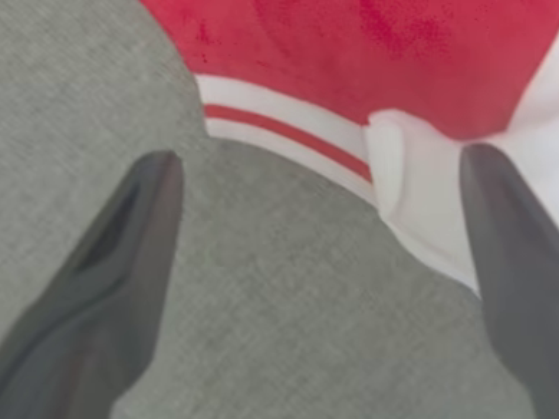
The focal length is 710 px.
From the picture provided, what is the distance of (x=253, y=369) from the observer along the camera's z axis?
0.201 metres

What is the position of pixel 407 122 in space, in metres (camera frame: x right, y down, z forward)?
(0.032, -0.021, 0.170)

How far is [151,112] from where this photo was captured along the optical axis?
197mm

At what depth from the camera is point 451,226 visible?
0.534 ft

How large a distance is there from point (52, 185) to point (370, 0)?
0.102 meters

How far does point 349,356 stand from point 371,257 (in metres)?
0.028

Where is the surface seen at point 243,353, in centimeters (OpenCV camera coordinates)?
(-0.9, 3.9, 20.1)

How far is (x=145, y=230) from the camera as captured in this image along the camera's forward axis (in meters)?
0.094

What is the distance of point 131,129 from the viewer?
0.199 metres

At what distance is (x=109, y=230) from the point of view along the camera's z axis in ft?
0.306

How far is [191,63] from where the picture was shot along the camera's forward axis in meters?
0.192

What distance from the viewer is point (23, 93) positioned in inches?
8.02

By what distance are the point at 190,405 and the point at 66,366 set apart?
13.2 centimetres

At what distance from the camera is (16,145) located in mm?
205

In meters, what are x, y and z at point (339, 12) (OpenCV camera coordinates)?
(0.016, -0.052, 0.180)

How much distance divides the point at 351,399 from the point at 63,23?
0.131 m

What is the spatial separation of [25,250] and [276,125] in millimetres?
79
